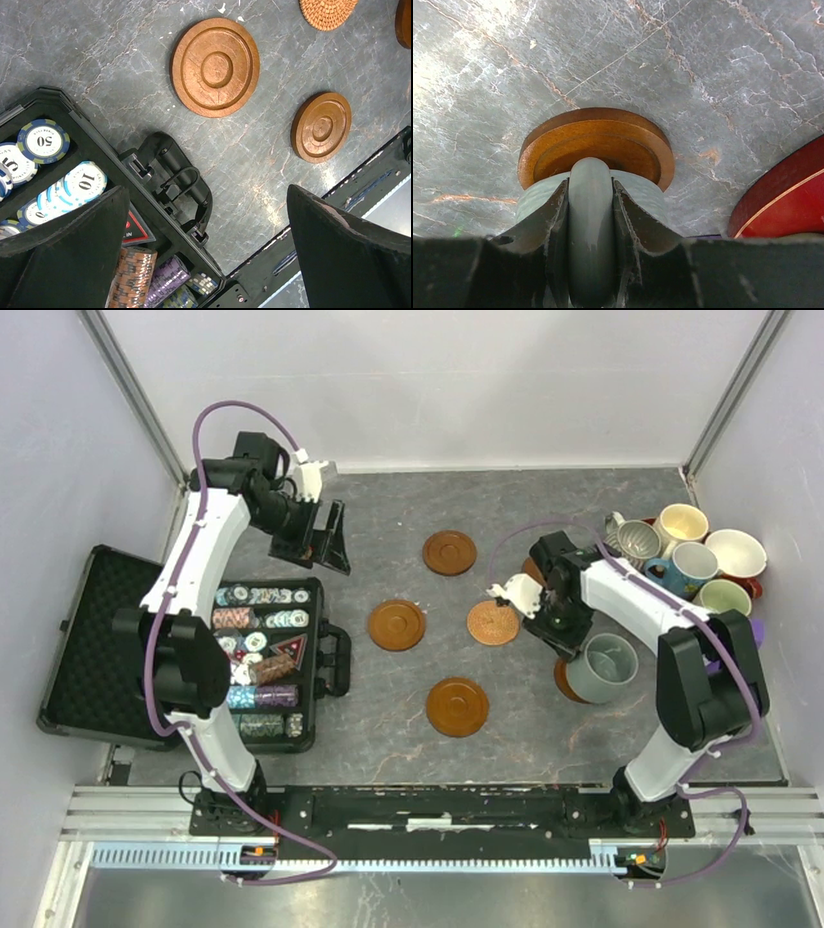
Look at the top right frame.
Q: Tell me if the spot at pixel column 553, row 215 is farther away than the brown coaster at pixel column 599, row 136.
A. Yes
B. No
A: B. No
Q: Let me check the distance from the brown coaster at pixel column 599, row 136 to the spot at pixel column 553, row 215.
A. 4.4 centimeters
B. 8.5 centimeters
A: B. 8.5 centimeters
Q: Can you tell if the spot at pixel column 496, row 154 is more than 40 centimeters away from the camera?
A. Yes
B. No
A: B. No
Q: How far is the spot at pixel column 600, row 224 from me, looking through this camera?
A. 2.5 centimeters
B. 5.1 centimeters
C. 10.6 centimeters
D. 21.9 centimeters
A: C. 10.6 centimeters
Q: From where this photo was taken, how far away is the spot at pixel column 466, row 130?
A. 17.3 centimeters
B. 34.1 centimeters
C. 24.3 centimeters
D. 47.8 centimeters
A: A. 17.3 centimeters
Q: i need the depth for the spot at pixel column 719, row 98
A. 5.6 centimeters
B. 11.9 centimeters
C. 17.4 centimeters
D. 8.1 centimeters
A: C. 17.4 centimeters
